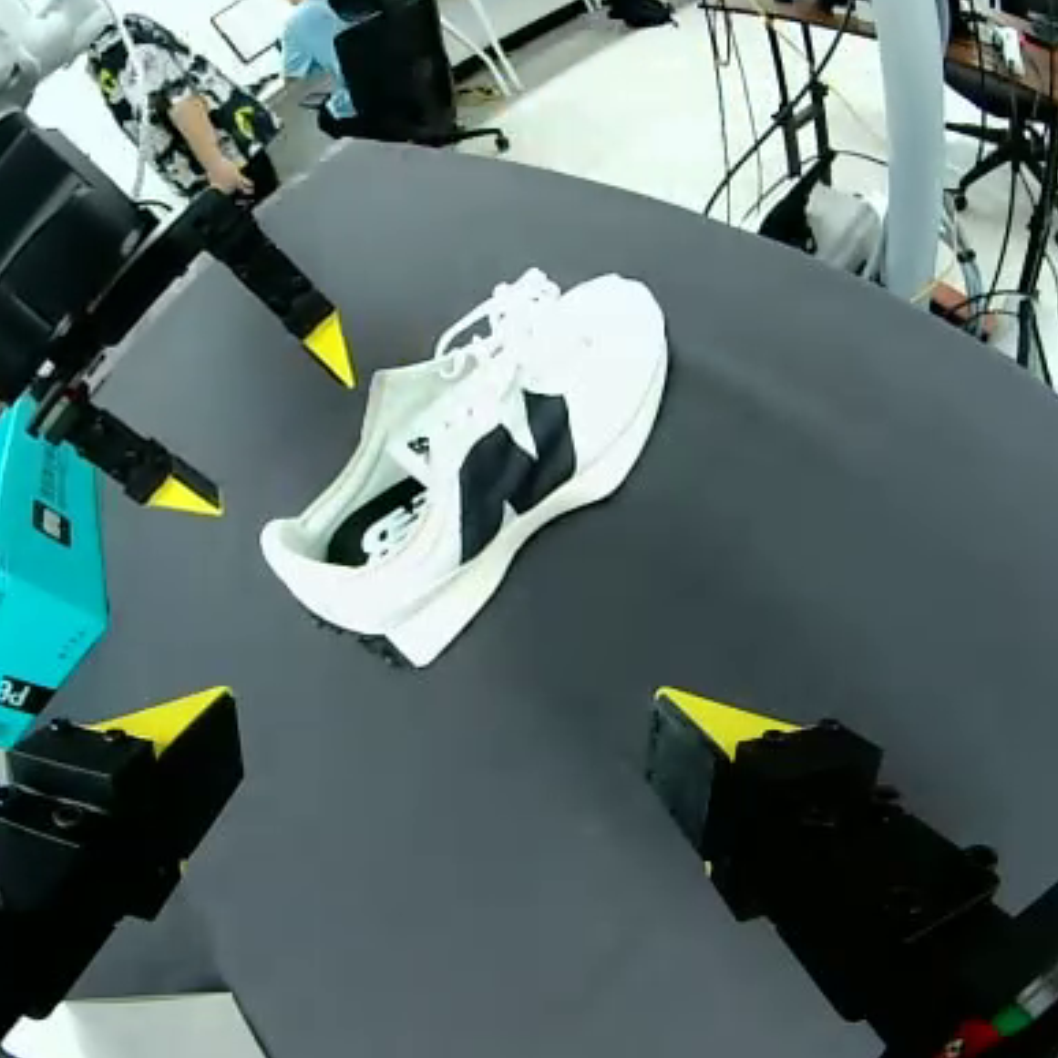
- is a 10 inches opening between the fingers too small for the shoe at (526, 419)? Write 1 for yes and 0 for no.
- 0
- Which horizontal direction in the frame leads the shoe to the teal shoebox?
- left
- To get the teal shoebox to the shoe, which way does it have to go in the frame: down or up?
- up
- Compared with the insole, is the teal shoebox on the right or the left in the picture?
- left
